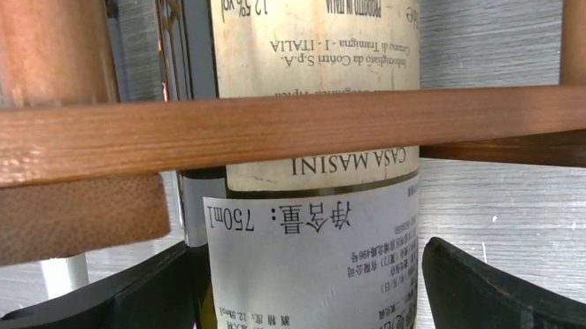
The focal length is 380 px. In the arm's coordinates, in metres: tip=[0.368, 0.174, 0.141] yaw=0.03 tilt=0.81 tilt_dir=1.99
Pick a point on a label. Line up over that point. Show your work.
Label: at (315, 255)
Where the gripper would land: (312, 244)
Offset right in the picture ~ 0.022 m
Offset up in the picture ~ 0.013 m (measured parallel to the ground, though from here the point appears below the landing spot)
Picture right, in the arm's axes = (cos(yaw), sin(yaw)) = (cos(0.03), sin(0.03)) = (1.000, 0.030)
Picture up, in the arm's axes = (-sin(yaw), cos(yaw)) = (-0.030, 1.000)
Move = offset right * picture right + offset up * picture up = 0.022 * (1.000, 0.030) + 0.013 * (-0.030, 1.000) = (0.022, 0.014) m
Target = tip + move = (0.368, 0.174) + (0.022, 0.014) = (0.390, 0.188) m
Distance to move = sqrt(0.022**2 + 0.014**2) = 0.026 m
Lined up before the move (within 0.02 m)? 0.026 >= 0.02, so no
